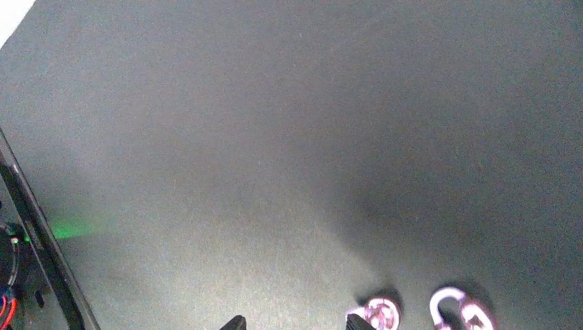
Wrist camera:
Q1. What depth would a depth sensor at the camera report for the spot at pixel <16, 157>? [metres] Digits only.
A1. 0.296

Q2. Depth reading at the spot at pixel <542, 225>? [metres] Digits only.
A2. 0.142

Q3. Can you tell how far the spot at pixel <152, 207> is from the camera? [metres] Digits only.
A3. 0.225

Q4. How much greater is the camera distance to the spot at pixel <203, 149> than to the spot at pixel <473, 106>? [metres] Digits only.
A4. 0.057

Q5. Tell which is farther away: the spot at pixel <339, 168> or the spot at pixel <98, 74>.
A5. spot at pixel <98, 74>

Q6. In the actual world, the spot at pixel <203, 149> is how far from the spot at pixel <542, 225>? [metres] Digits only.
A6. 0.204

Q7. distance from the spot at pixel <98, 74> to the spot at pixel <152, 207>? [metres] Digits only.
A7. 0.148

